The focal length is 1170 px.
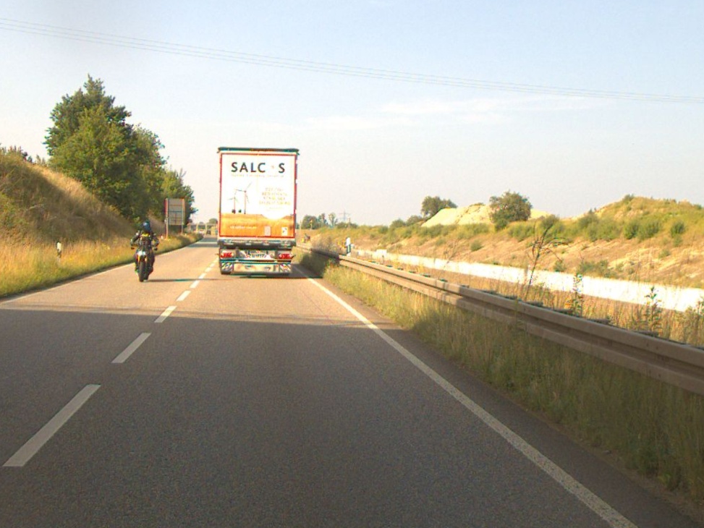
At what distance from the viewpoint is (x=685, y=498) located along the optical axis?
23.5 feet

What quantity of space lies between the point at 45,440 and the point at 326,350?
7291 millimetres

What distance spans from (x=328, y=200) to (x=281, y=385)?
83.4 ft

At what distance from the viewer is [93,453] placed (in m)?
8.04

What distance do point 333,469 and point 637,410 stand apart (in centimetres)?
237

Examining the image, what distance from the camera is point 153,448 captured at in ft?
27.1

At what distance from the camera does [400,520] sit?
20.9 feet

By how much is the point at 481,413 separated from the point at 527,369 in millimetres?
1328

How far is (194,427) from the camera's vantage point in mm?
9244

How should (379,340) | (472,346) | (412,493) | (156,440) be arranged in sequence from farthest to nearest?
(379,340)
(472,346)
(156,440)
(412,493)

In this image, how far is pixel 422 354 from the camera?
15.1 metres

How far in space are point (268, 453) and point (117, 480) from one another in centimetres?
133

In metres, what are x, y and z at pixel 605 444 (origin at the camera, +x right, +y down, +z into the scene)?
(1.87, 1.27, 8.81)

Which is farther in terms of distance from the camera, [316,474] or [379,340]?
[379,340]

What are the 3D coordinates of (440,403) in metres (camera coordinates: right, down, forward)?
(0.82, 1.22, 10.87)

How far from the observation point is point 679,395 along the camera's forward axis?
8.79 m

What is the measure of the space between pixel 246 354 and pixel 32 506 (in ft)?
27.3

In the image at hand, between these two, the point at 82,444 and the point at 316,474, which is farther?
the point at 82,444

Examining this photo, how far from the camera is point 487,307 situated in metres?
14.7

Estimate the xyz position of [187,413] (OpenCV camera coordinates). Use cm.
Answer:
(-140, 122, 993)

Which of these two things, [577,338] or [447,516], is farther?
[577,338]

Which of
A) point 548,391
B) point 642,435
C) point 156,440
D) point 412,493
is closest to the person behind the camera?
point 412,493

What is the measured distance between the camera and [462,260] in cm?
1871
